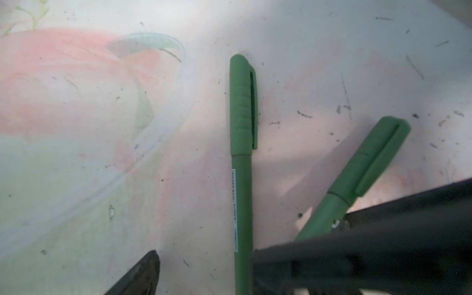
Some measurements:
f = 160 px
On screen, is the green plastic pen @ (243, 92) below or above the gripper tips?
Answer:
above
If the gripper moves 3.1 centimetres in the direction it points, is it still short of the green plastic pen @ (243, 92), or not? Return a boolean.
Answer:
true
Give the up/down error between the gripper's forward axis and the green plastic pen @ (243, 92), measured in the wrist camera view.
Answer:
up: 7.7 centimetres
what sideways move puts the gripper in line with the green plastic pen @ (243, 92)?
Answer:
right: 1.0 centimetres
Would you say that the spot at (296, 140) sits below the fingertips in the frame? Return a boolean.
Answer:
false
